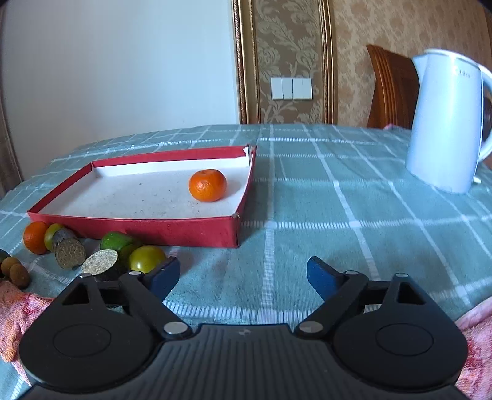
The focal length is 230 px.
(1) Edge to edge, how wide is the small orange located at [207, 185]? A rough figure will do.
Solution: 2 inches.
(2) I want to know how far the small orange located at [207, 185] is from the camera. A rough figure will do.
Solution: 10 inches.
